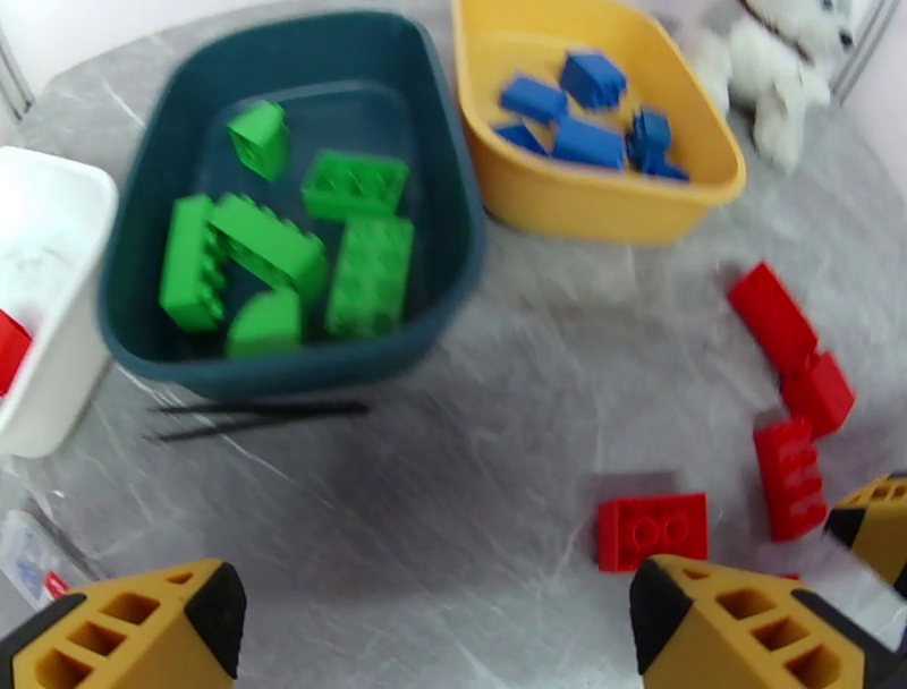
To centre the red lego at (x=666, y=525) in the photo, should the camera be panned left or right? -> right
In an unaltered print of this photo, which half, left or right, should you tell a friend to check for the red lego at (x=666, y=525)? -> right
